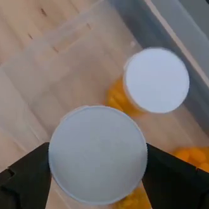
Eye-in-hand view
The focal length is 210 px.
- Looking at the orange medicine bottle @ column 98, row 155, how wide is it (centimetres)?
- Maybe 4.4 cm.
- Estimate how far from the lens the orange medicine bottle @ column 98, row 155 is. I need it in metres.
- Looks like 0.092 m.
